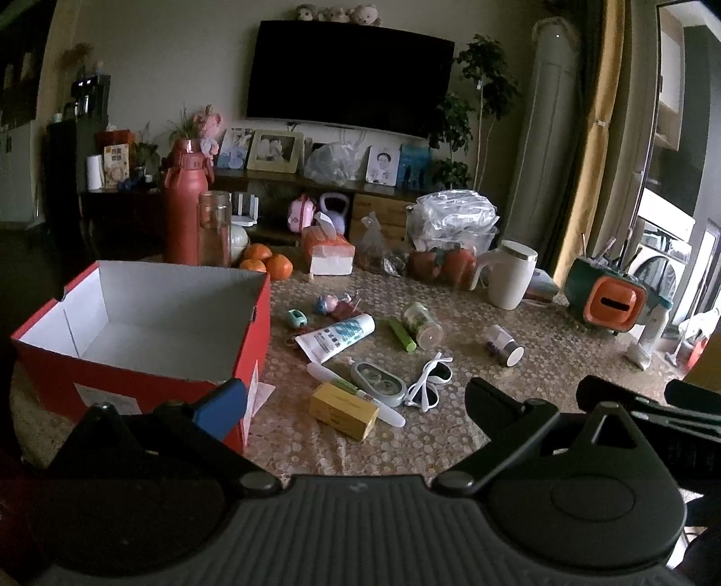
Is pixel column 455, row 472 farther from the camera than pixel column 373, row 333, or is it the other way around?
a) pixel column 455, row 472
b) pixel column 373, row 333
b
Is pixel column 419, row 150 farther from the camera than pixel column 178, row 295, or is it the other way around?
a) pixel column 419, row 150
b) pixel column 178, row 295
a
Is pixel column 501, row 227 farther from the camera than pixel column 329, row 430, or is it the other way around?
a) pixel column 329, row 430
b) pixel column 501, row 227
b
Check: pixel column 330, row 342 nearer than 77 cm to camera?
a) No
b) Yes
b
